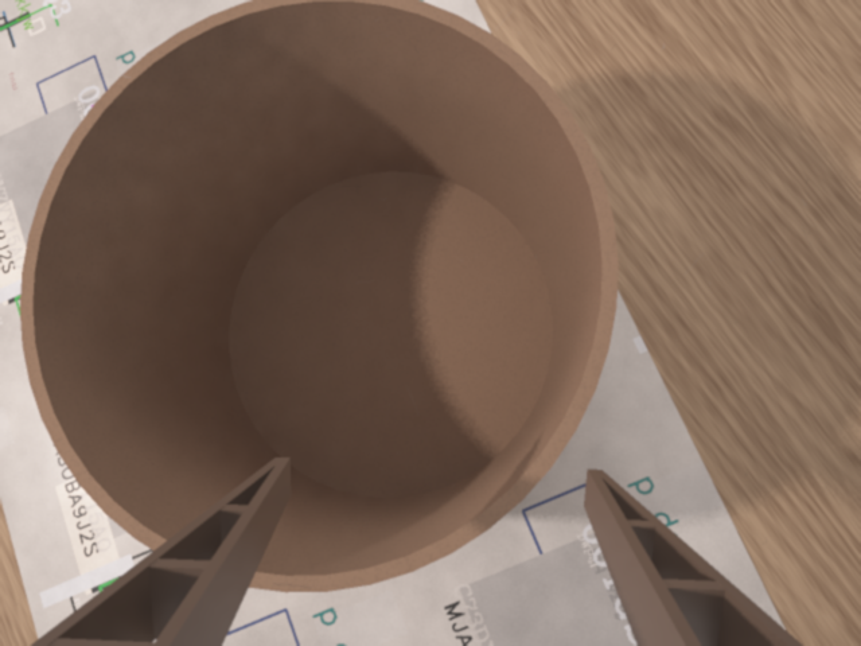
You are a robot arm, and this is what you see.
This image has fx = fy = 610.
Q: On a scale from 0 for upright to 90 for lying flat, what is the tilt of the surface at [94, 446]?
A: 0 degrees.
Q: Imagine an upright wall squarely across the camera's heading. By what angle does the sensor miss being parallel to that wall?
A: 79 degrees.
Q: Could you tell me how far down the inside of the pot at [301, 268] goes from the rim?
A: 142 mm.
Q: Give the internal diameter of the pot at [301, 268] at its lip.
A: 190 mm.
